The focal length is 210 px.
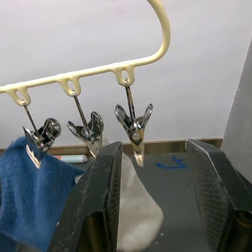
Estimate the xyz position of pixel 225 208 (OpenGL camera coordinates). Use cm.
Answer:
(3.1, -2.6, -6.3)

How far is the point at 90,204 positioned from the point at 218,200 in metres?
0.042

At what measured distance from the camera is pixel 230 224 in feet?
0.202

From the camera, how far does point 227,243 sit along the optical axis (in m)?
0.065

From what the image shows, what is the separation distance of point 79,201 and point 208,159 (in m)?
0.049

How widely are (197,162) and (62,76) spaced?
5.93 inches

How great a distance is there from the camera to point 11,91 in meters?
0.193

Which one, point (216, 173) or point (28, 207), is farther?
point (28, 207)

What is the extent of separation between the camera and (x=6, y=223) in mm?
152

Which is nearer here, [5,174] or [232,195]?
[232,195]

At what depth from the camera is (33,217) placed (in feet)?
0.503

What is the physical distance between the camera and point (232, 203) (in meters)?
0.060

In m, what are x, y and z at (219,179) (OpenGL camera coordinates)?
(0.031, -0.018, -0.067)

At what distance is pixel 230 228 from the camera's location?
6.2 cm

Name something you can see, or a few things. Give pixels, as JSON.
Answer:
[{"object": "clip", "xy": [134, 124]}]

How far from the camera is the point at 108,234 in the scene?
6.6 centimetres

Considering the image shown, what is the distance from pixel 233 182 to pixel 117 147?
4.9 cm
